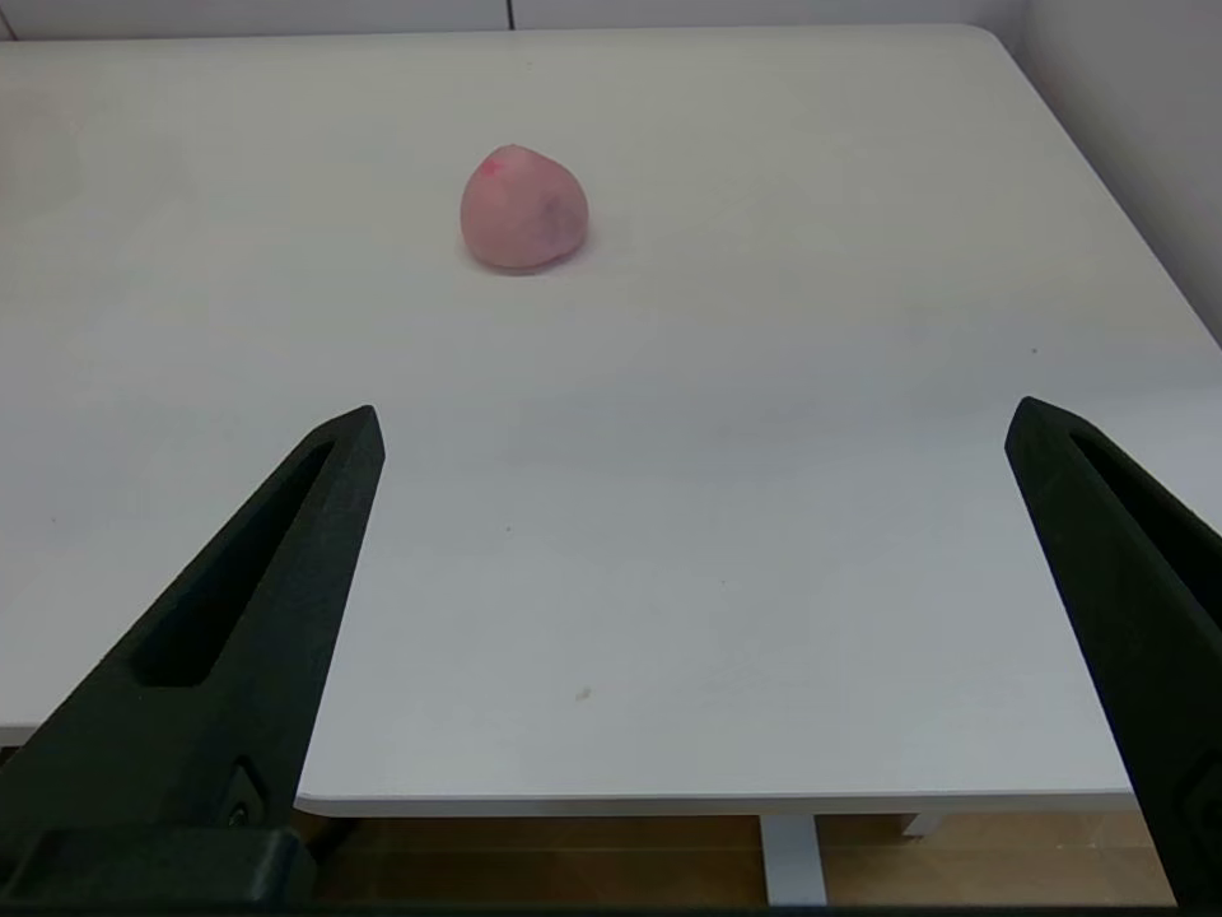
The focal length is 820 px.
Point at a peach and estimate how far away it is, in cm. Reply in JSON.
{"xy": [525, 206], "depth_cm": 40.3}
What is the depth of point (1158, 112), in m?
0.452
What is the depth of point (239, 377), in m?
0.373
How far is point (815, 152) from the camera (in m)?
0.498
